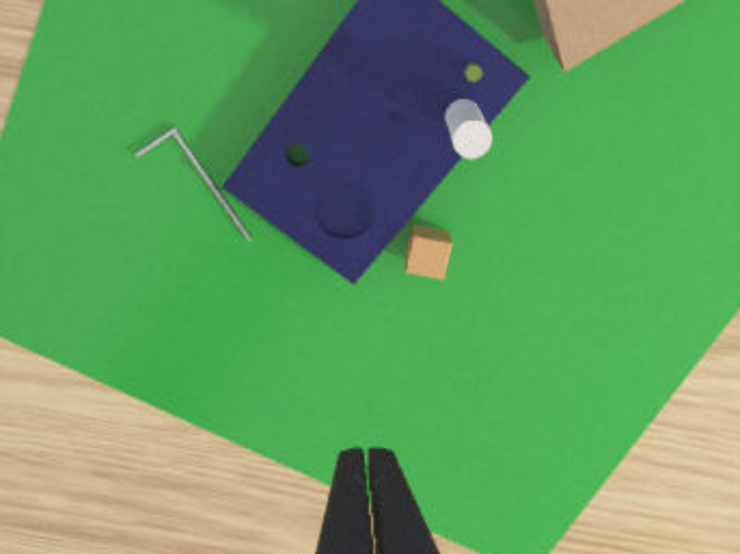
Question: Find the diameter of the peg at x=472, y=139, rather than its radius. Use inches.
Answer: 0.7

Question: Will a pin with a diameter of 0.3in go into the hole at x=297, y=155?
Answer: Yes.

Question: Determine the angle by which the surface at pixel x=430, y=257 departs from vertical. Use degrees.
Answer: 90

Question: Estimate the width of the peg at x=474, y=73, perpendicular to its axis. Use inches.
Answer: 0.3

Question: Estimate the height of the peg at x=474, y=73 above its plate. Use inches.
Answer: 0.3

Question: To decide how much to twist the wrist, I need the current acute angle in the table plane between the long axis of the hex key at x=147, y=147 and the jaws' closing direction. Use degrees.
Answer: 58

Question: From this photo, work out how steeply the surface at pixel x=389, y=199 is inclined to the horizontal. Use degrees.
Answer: 0

